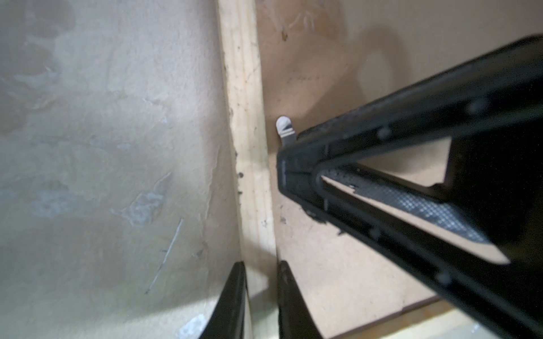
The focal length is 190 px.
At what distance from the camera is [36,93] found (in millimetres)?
78

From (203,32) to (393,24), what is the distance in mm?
102

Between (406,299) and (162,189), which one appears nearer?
(162,189)

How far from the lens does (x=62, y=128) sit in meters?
0.081

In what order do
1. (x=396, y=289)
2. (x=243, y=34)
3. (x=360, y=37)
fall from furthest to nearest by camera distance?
(x=396, y=289), (x=360, y=37), (x=243, y=34)

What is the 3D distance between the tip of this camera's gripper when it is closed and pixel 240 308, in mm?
23

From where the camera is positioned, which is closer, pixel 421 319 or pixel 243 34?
pixel 243 34

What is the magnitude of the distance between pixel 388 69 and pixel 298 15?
5.8 centimetres

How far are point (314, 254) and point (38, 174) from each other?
5.44 inches

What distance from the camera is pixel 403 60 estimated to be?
0.108 metres

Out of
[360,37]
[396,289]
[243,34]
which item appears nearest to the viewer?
[243,34]

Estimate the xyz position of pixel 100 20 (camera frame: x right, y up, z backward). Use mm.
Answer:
(-68, 57, -80)

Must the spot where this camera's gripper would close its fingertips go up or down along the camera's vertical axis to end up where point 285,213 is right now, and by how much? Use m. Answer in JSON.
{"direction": "up", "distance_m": 0.025}

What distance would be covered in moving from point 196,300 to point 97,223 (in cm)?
6.0

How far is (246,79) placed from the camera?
79mm

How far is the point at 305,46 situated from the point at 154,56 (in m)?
0.071

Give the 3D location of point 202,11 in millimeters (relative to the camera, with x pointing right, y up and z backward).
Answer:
(-27, 66, -87)

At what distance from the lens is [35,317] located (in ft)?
0.283

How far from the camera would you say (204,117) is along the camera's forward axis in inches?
3.64

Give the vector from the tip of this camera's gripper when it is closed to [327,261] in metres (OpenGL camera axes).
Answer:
(0.041, -0.004, -0.021)

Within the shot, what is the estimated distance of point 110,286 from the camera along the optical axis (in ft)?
0.301

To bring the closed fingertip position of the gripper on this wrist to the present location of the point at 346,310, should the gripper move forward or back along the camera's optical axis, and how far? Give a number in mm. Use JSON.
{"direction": "forward", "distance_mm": 29}

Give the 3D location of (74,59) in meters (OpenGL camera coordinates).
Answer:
(-0.078, 0.041, -0.079)

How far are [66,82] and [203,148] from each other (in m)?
0.060

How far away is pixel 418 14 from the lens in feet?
0.353

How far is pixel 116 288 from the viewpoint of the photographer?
0.092 m
